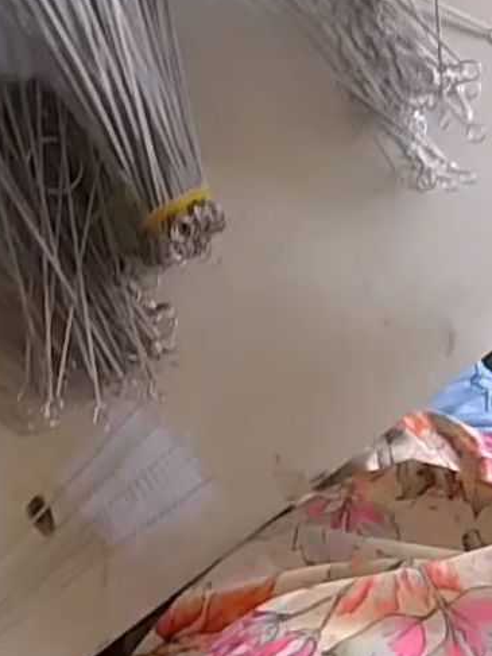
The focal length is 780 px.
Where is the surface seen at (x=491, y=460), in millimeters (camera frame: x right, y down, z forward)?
(136, 72, 424)

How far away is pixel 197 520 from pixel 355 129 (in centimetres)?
20.5

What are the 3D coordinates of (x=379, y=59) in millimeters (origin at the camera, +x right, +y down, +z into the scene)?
(66, -133, 377)

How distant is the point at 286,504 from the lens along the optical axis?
1.240ft

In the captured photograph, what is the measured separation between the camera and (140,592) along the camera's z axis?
0.372 m

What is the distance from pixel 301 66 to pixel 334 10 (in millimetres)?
31

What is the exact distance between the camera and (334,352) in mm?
389

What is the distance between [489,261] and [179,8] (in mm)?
197

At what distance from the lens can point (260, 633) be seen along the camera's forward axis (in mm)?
255

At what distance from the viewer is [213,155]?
37.6cm

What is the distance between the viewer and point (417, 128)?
38.6 centimetres

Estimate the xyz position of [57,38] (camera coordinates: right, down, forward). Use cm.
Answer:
(-7.4, -11.4, 30.7)

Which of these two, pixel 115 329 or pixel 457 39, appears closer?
pixel 115 329

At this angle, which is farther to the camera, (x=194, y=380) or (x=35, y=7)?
(x=194, y=380)

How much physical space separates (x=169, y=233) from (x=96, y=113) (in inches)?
2.24

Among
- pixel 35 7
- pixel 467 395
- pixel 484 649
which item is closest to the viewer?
pixel 484 649

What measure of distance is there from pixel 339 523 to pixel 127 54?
224 millimetres

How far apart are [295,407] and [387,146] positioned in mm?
139

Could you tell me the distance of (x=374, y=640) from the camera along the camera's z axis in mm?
237

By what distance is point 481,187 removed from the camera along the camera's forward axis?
393 millimetres

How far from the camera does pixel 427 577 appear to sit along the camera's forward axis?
24.2 centimetres

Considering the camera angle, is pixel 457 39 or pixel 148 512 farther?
pixel 457 39

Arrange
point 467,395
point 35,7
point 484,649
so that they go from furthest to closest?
point 467,395 → point 35,7 → point 484,649
